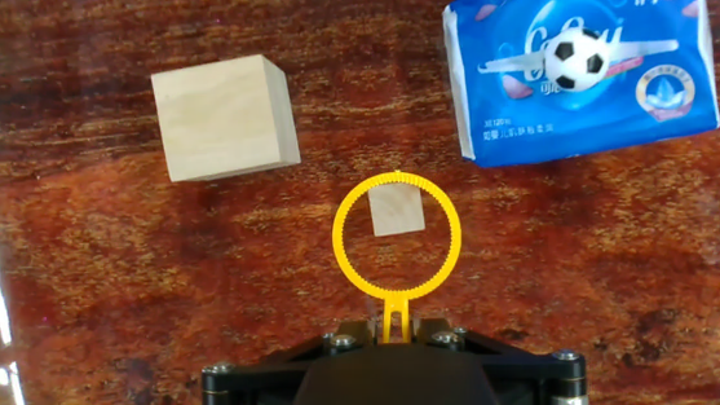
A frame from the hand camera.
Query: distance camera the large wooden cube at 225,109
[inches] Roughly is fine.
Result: 12
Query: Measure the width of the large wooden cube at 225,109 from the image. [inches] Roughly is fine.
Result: 3
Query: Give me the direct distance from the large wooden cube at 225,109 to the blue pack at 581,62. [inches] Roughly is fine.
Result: 8
